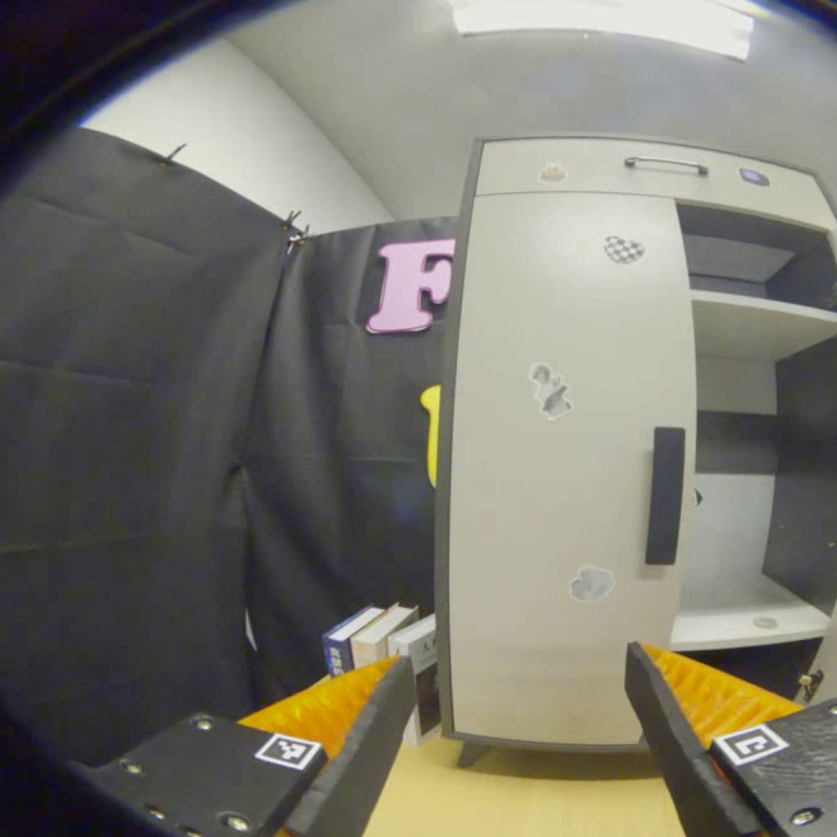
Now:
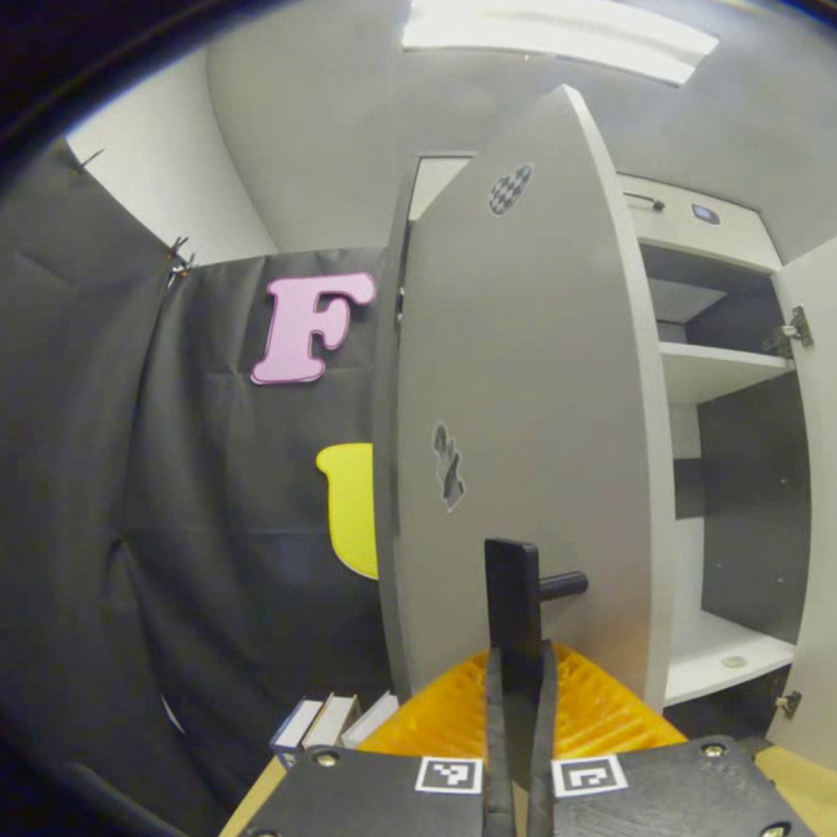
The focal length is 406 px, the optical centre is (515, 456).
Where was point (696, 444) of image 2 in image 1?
[772, 400]
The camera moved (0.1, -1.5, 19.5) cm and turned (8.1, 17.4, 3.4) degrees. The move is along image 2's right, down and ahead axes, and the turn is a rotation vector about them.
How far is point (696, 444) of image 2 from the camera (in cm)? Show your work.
Match in image 1: (772, 400)
Lens distortion: too large to triangulate
Estimated depth ~ 57.4 cm
